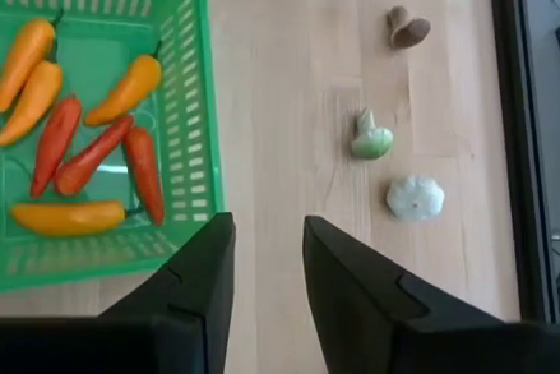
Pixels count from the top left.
If a robot misplaced the brown-capped toy mushroom onto the orange pepper seen at (140, 81)'s location, which direction in the image fixes it, left or right?
(1) left
(2) right
=> 2
Using pixel coordinates with the origin at the top-left corner, does the orange pepper seen at (140, 81) have a smaller x value than the brown-capped toy mushroom?
(1) yes
(2) no
=> 1
